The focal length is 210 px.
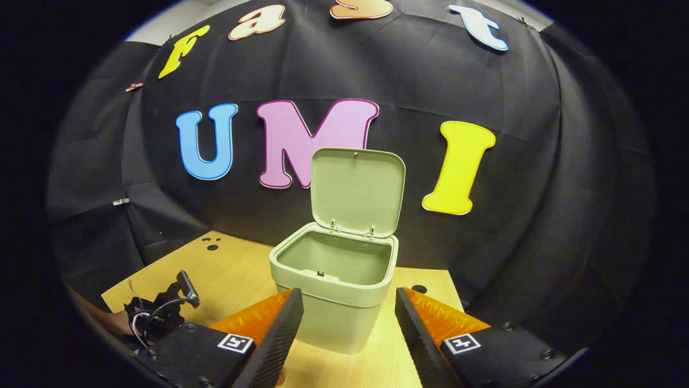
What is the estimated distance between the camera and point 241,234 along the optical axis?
0.792m

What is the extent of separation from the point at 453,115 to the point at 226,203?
0.811m

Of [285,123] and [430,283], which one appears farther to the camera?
[430,283]

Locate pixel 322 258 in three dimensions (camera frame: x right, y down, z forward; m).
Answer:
(-0.055, 0.182, 0.493)

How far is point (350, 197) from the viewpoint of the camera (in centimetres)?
42.0

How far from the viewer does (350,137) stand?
518mm

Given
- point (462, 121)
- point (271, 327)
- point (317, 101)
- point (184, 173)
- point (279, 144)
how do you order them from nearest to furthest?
point (271, 327) → point (462, 121) → point (317, 101) → point (279, 144) → point (184, 173)

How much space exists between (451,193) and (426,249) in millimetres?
247

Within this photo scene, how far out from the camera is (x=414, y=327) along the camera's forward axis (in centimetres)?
8.4

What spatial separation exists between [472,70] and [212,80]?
79.3 cm

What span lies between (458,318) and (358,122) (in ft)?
1.657

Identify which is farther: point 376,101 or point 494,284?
point 494,284

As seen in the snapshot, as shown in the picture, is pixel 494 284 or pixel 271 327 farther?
pixel 494 284

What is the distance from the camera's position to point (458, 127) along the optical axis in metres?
0.440

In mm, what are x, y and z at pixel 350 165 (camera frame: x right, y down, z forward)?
(11, -62, 393)

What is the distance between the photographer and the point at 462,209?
0.537m

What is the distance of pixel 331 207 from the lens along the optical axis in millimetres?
442

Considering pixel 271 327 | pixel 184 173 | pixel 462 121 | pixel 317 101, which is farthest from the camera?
pixel 184 173

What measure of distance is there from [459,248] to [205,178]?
3.084 ft

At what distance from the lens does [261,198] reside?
2.144 feet

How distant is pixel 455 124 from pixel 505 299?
71.5cm

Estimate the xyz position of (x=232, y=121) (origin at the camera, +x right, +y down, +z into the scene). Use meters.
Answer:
(-0.350, -0.262, 0.546)

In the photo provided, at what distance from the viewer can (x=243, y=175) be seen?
619mm
